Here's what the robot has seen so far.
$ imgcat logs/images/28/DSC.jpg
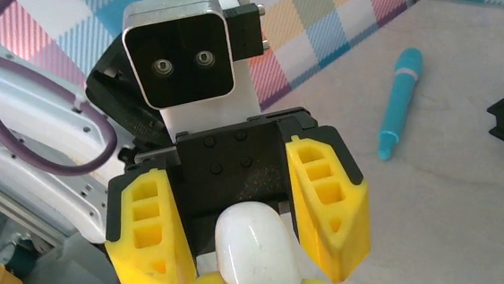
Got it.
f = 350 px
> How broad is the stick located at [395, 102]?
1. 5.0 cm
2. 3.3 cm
2
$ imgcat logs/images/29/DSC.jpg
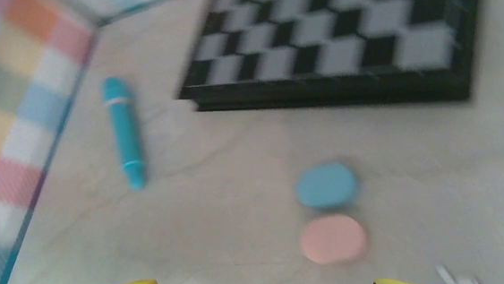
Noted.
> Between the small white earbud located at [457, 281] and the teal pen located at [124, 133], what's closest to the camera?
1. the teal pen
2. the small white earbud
2
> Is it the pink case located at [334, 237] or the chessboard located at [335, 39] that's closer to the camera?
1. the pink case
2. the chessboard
1
